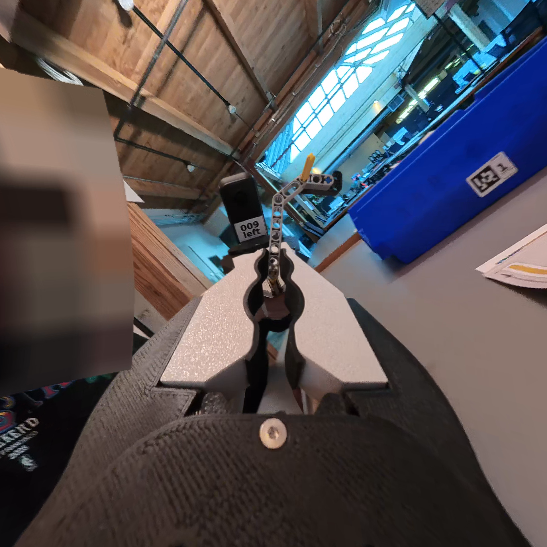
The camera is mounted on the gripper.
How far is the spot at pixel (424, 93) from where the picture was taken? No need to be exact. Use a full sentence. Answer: The depth of the spot at pixel (424, 93) is 5.0m.
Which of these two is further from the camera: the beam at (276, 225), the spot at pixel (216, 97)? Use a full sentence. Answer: Between the beam at (276, 225) and the spot at pixel (216, 97), the more distant from the lens is the spot at pixel (216, 97).
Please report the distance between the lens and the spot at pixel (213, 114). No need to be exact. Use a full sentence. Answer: The z-distance from the camera to the spot at pixel (213, 114) is 3.9m.
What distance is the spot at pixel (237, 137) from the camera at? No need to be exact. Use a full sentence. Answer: The spot at pixel (237, 137) appears at a camera distance of 4.9m.
